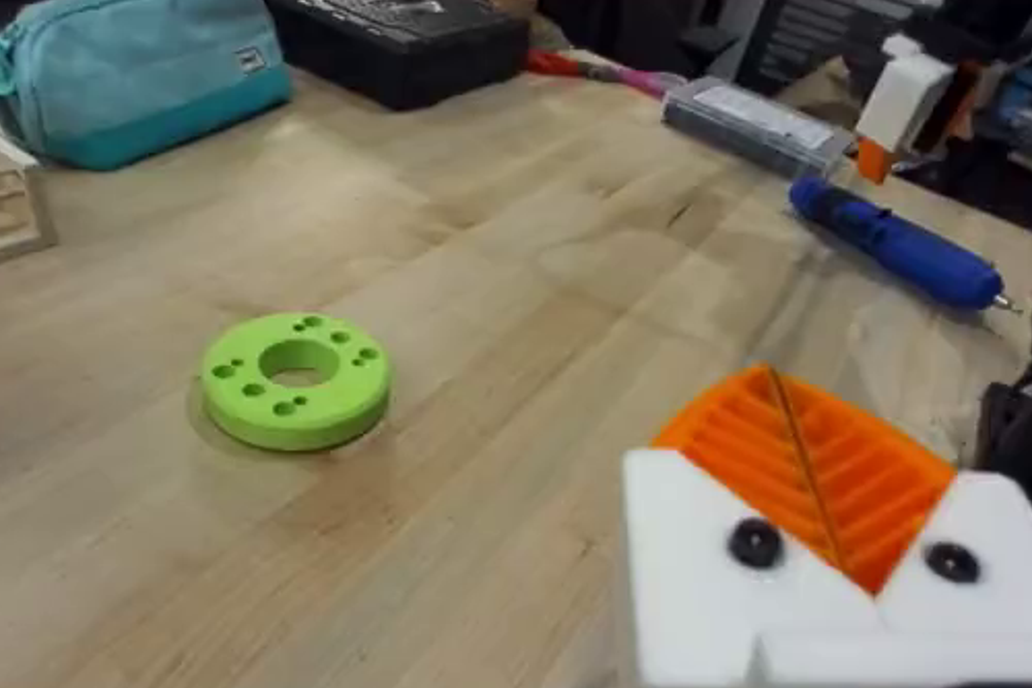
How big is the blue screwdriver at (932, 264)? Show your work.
Real span ≈ 22.5 cm
Edges: (788, 193), (1013, 305)
Span in pixels = √((1013 − 788)² + (305 − 193)²) = 251 px
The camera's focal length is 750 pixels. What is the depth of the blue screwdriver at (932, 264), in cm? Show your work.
Depth = focal length × real span / span in pixels = 750 × 22.5 / 251 = 67.2 cm
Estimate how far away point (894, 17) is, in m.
1.700
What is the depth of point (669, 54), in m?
1.783
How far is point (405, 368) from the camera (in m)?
0.422
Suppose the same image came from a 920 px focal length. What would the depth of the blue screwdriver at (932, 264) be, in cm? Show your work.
Depth = focal length × real span / span in pixels = 920 × 22.5 / 251 = 82.5 cm
